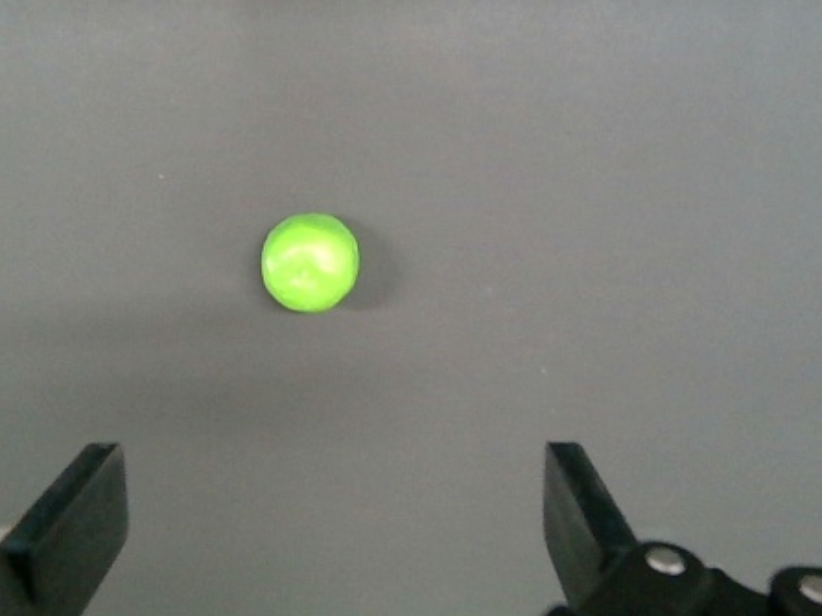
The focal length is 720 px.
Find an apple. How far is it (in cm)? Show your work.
Location: (310, 264)
Endpoints: (260, 262), (360, 262)
Apparent size = 360 − 260 = 100 px
Physical size ≈ 7.8 cm
Depth = focal length × physical size / apparent size = 720 × 7.8 / 100 = 56.2 cm
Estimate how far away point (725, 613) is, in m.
0.10
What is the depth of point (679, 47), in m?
0.58
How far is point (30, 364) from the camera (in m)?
0.63
